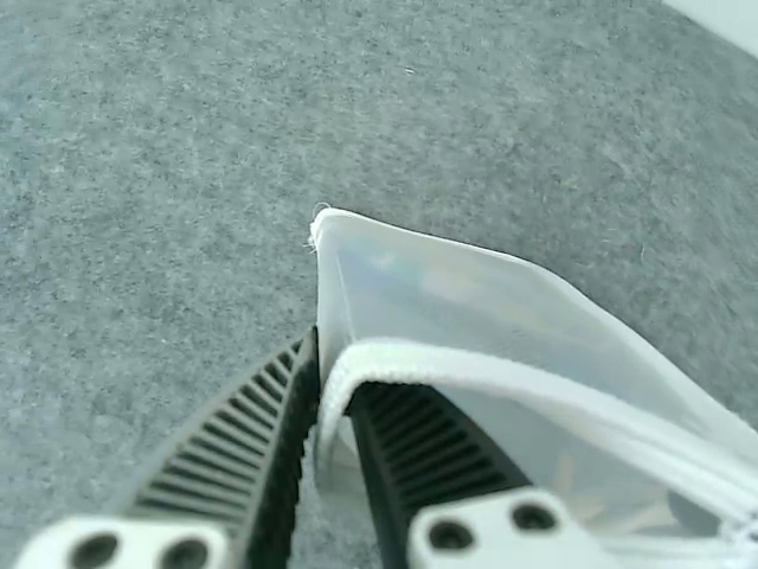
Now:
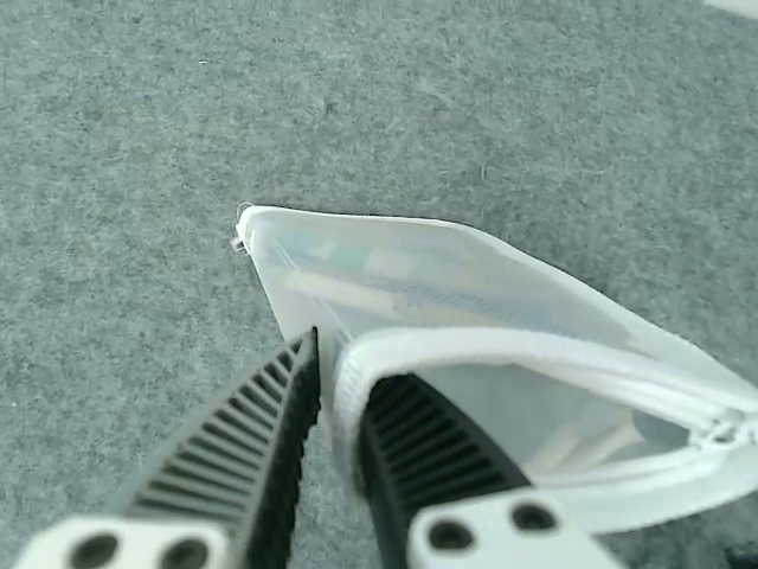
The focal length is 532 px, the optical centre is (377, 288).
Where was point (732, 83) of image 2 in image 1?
out of view
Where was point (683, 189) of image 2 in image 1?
out of view
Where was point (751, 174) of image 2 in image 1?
out of view
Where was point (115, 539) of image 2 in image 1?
on the gripper
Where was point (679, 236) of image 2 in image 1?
out of view
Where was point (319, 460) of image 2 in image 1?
hidden
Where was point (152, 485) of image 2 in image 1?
on the gripper
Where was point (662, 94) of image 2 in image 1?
out of view
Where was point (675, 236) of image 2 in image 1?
out of view
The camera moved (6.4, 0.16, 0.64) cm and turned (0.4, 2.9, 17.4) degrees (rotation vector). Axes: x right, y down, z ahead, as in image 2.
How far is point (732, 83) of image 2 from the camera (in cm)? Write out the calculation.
Match in image 1: out of view, so can't triangulate
Depth by eye ≈ 40.0 cm
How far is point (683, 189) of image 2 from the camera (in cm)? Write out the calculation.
Match in image 1: out of view, so can't triangulate
Depth by eye ≈ 37.1 cm
